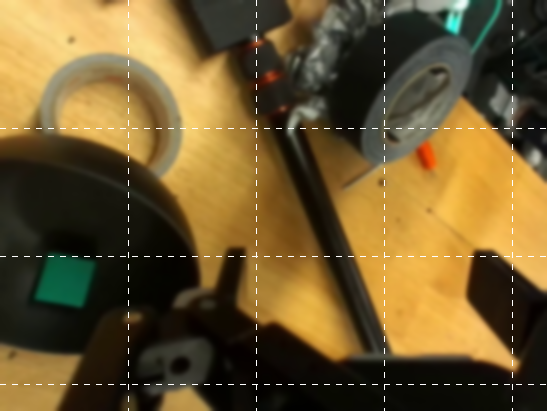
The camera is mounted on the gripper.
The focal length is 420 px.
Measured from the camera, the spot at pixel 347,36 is 363 mm away.
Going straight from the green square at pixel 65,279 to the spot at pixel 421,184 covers 373 mm.
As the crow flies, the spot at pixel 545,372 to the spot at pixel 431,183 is 428 mm.
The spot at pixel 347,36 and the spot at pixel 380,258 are 233 mm apart.
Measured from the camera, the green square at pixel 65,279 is 301 mm away.
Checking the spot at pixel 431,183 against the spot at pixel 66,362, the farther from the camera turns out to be the spot at pixel 431,183.
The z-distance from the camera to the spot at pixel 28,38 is 312 mm.
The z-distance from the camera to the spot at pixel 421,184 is 479 mm.
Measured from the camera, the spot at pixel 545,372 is 81 mm away.
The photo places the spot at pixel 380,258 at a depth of 459 mm.
